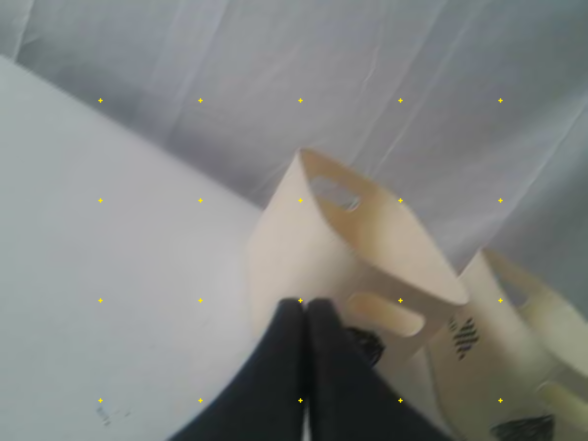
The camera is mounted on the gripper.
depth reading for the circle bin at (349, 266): 39.7 cm.
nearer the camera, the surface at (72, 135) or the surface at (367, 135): The surface at (72, 135).
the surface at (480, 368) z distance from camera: 52.1 cm.
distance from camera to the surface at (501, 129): 72.6 cm.
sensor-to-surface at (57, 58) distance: 74.2 cm.
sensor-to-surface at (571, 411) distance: 50.9 cm.
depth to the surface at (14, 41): 73.6 cm.
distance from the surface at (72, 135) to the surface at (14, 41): 25.4 cm.
